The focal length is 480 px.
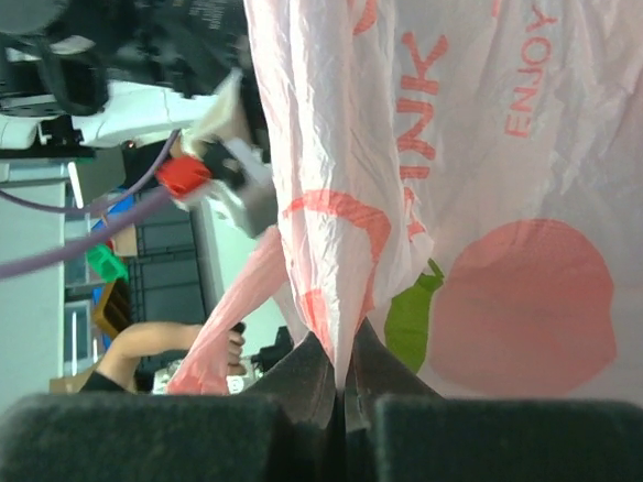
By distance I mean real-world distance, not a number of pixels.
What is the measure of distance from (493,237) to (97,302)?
243.7 centimetres

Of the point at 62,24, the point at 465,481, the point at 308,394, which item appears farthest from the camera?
the point at 62,24

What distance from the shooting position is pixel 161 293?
7.813ft

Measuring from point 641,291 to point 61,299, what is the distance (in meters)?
2.820

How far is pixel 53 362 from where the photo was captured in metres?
2.421

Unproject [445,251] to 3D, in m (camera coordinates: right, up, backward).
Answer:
(0.063, -0.005, -0.239)

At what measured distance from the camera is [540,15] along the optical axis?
23.6 cm

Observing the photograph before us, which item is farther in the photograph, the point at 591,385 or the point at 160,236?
the point at 160,236

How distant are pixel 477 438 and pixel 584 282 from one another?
24.1cm

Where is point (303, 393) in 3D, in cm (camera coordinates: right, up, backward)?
(-0.3, -2.5, -7.9)

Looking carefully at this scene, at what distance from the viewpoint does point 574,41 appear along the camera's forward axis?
23.4cm

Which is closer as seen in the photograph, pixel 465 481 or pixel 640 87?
pixel 465 481

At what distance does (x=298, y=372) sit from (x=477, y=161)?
0.619ft

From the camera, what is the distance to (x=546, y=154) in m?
0.240

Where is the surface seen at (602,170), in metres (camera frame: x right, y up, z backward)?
(0.143, 0.036, -0.234)

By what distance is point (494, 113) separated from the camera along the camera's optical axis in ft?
0.793

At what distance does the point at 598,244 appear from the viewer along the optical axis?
9.28 inches

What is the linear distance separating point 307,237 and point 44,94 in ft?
0.840

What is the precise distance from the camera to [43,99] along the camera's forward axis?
0.295 metres

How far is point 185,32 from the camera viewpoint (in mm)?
261

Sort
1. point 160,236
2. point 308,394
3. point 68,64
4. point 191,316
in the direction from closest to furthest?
point 308,394
point 68,64
point 191,316
point 160,236

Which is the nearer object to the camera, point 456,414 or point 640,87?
point 456,414

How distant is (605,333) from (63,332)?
8.956 feet
